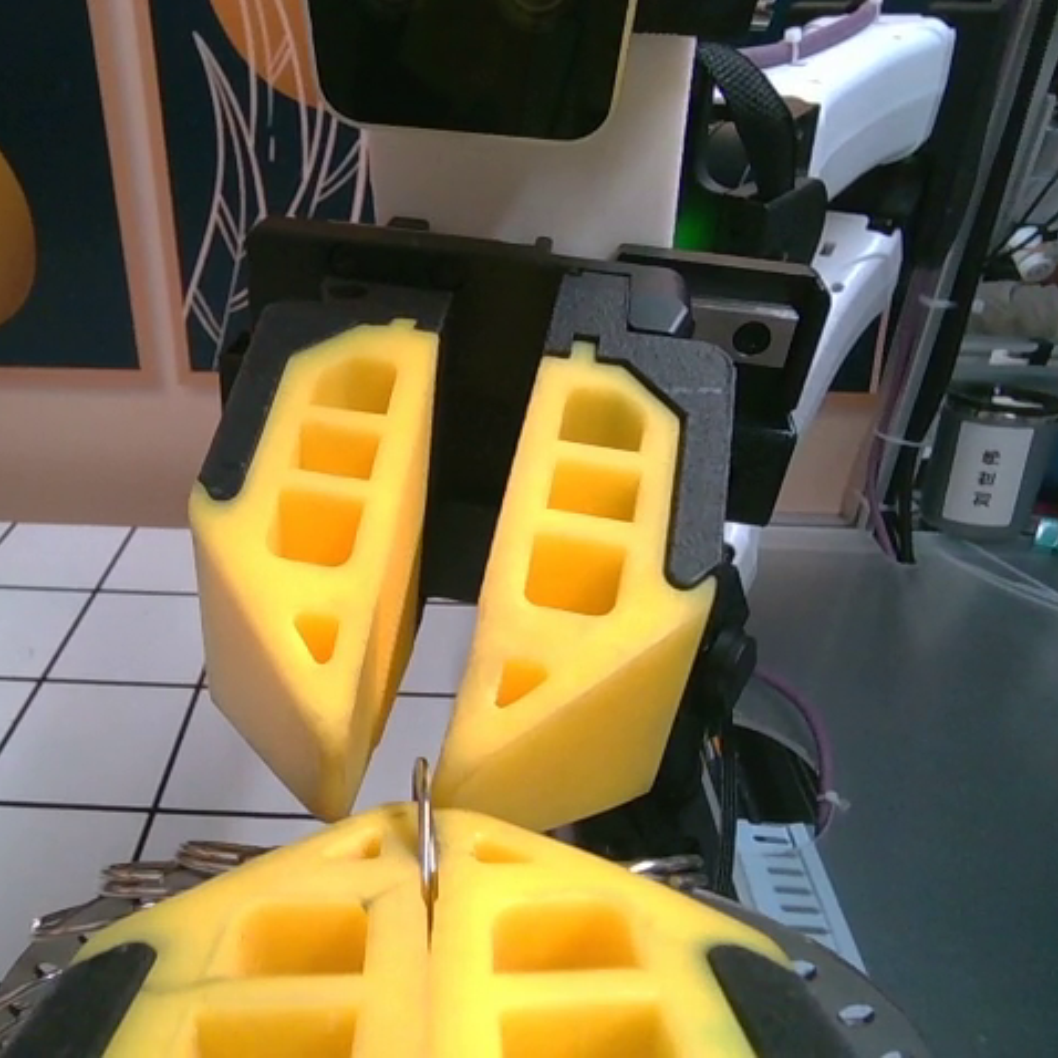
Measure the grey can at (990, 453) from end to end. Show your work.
True size: about 11.9 cm
Endpoints: (967, 536), (1009, 389)
Size in pixels = sqrt((1009 - 967)^2 + (536 - 389)^2) = 153 px
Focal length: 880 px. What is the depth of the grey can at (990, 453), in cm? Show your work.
Distance from the camera = focal length * true size / size in pixels = 880 * 11.9 / 153 = 68.4 cm
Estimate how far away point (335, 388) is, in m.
0.121
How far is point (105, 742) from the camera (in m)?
0.500
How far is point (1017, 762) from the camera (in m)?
0.496
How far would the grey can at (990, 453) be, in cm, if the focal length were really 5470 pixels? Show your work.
Distance from the camera = focal length * true size / size in pixels = 5470 * 11.9 / 153 = 425.4 cm
